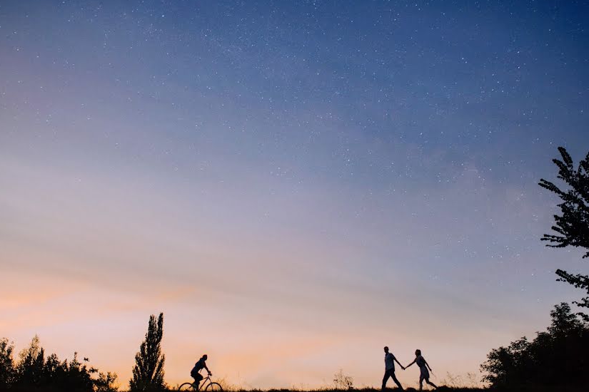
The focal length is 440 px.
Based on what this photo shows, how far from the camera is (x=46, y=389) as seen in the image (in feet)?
73.8

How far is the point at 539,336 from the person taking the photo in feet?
186

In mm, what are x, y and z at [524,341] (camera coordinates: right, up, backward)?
(32869, -20897, -62525)

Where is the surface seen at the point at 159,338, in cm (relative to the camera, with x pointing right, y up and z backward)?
(-1828, -1927, -5898)

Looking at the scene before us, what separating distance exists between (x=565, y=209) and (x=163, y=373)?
51.8 meters

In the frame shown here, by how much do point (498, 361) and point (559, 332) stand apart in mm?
27138

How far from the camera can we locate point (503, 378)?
5456 cm

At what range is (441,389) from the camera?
21973 millimetres

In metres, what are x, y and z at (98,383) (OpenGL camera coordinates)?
(-17.46, -16.71, -38.83)

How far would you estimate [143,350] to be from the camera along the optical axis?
57313mm

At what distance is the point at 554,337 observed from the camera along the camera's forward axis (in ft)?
148

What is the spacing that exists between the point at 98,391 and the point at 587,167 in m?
28.7

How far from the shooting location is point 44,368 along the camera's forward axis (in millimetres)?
38698

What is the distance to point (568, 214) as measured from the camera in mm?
23571

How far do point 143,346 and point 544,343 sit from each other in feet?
163

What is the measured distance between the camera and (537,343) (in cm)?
5521

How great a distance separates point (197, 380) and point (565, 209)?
2167 centimetres
